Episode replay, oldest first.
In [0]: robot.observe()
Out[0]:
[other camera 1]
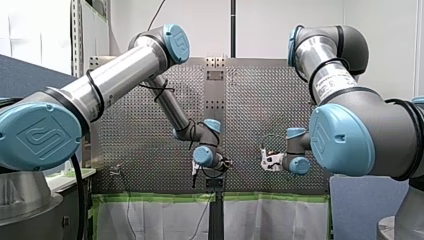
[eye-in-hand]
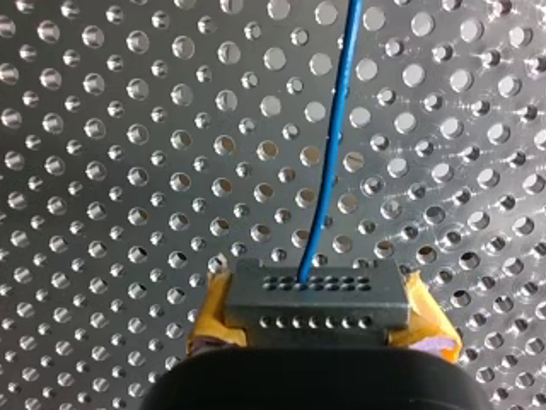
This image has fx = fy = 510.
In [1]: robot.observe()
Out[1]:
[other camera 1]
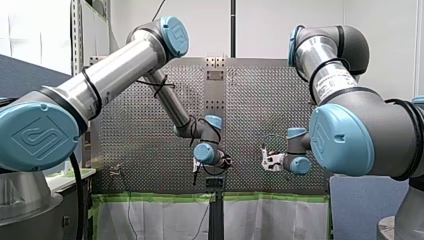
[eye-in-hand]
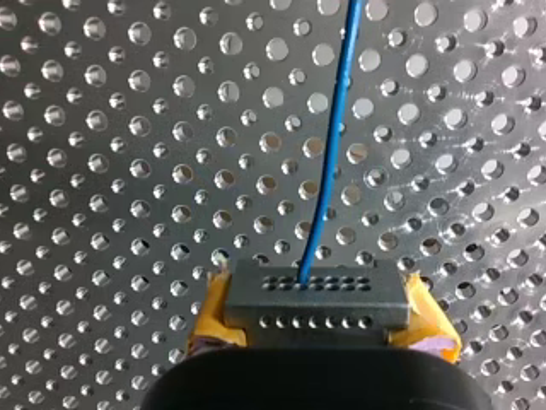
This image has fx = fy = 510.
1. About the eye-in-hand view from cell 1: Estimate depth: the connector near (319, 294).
approx. 11.6 centimetres
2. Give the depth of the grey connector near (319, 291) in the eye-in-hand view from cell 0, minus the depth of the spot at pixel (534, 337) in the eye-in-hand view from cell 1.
-13.2 centimetres
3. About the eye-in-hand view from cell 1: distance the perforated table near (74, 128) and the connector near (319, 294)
approx. 17.5 centimetres
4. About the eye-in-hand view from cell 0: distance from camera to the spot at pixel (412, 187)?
approx. 23.3 centimetres
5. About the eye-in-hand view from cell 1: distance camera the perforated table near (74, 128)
approx. 24.7 centimetres
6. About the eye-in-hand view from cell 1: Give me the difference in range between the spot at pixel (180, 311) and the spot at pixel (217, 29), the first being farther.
approx. 4.4 centimetres
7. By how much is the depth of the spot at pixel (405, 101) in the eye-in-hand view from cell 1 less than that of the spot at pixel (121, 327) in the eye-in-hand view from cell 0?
5.3 centimetres
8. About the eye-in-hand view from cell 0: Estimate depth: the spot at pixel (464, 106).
approx. 21.8 centimetres
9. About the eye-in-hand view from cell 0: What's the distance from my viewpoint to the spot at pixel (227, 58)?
approx. 22.7 centimetres
